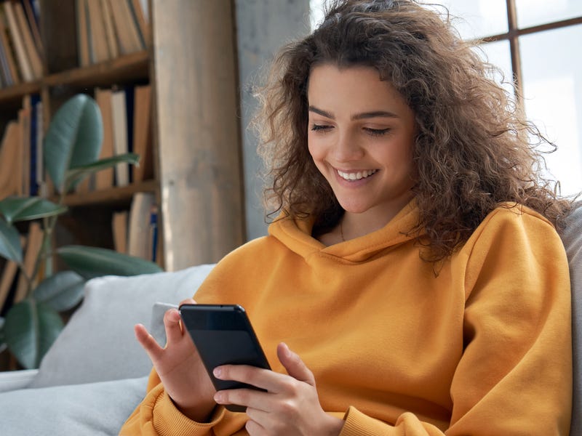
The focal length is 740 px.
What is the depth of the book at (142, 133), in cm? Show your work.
Opposite edges: (143, 86), (141, 181)
Physical span ≈ 32.2 cm
Apparent span = √((143 - 141)² + (181 - 86)²) = 95 px
Distance = focal length × physical span / apparent span = 740 × 32.2 / 95 = 250.8 cm
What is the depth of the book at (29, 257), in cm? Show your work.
Opposite edges: (36, 222), (20, 300)
Physical span ≈ 30.5 cm
Apparent span = √((36 - 20)² + (300 - 222)²) = 80 px
Distance = focal length × physical span / apparent span = 740 × 30.5 / 80 = 282.1 cm
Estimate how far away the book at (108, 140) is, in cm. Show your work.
Opposite edges: (104, 89), (104, 189)
Physical span ≈ 34.9 cm
Apparent span = 189 - 89 = 100 px
Distance = focal length × physical span / apparent span = 740 × 34.9 / 100 = 258.3 cm
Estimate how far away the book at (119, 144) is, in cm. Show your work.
Opposite edges: (117, 91), (123, 186)
Physical span ≈ 33.0 cm
Apparent span = √((123 - 117)² + (186 - 91)²) = 95 px
Distance = focal length × physical span / apparent span = 740 × 33.0 / 95 = 257.1 cm
